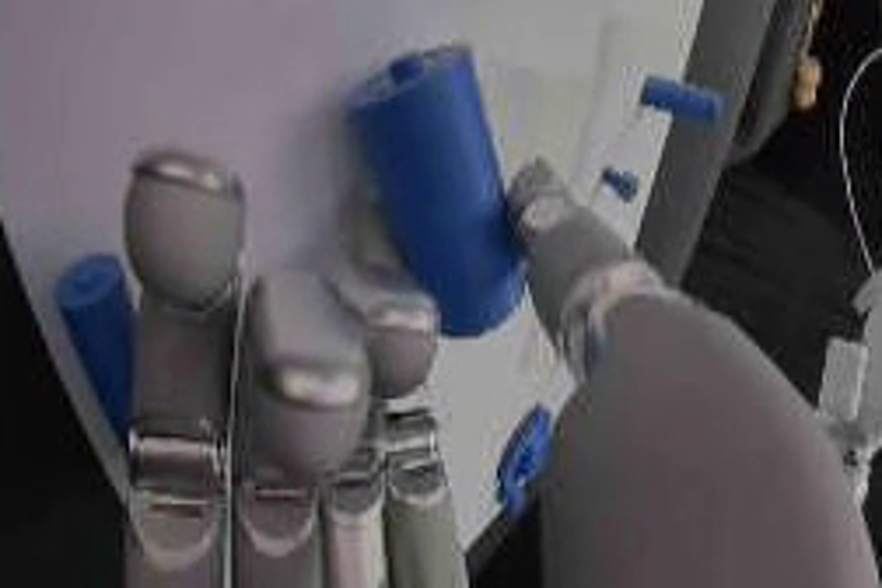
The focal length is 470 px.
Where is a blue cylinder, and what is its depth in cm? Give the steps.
Position in the image: (439, 180)
Opposite edges: (379, 212), (501, 181)
Size in pixels = √((501 − 379)² + (212 − 181)²) = 126 px
True size ≈ 3.4 cm
Distance from the camera = focal length × true size ÷ size in pixels = 470 × 3.4 ÷ 126 = 12.7 cm
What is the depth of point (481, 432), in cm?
28.5
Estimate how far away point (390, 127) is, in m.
0.109
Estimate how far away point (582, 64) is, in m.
0.190
